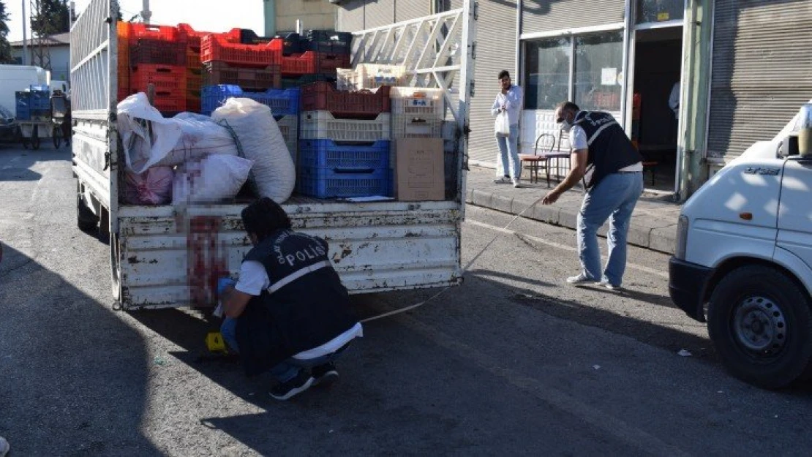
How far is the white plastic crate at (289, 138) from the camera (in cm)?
655.1
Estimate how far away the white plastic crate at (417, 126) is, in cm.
655.1
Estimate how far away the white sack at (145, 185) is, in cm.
556.6
